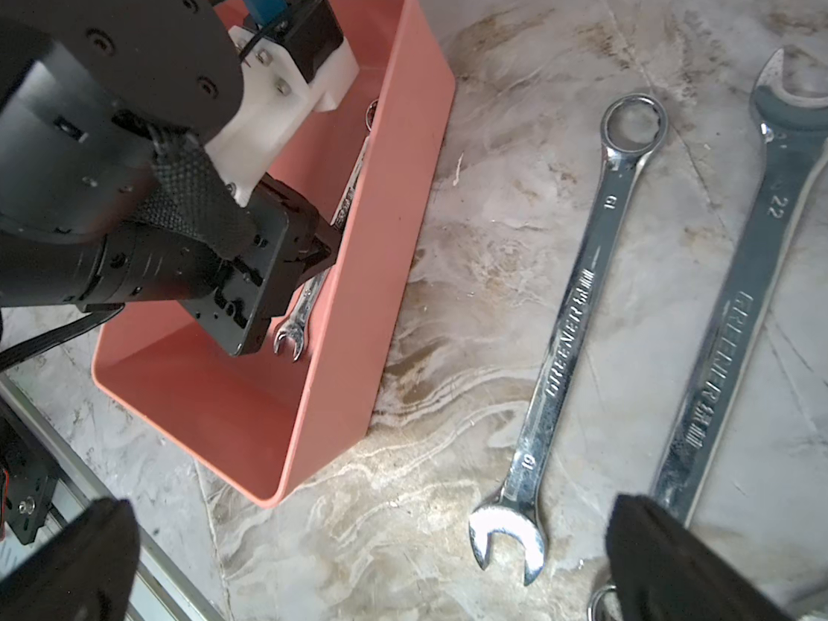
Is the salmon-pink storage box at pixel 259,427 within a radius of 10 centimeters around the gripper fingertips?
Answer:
no
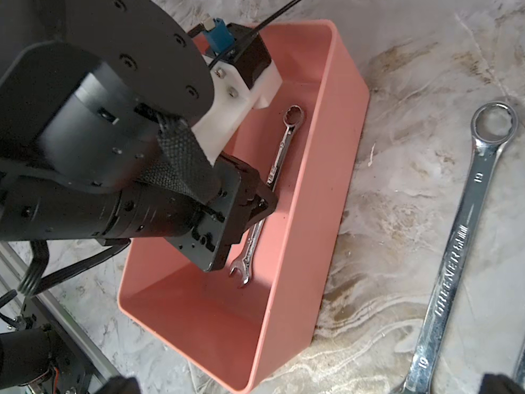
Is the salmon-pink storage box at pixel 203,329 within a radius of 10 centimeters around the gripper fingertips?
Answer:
no
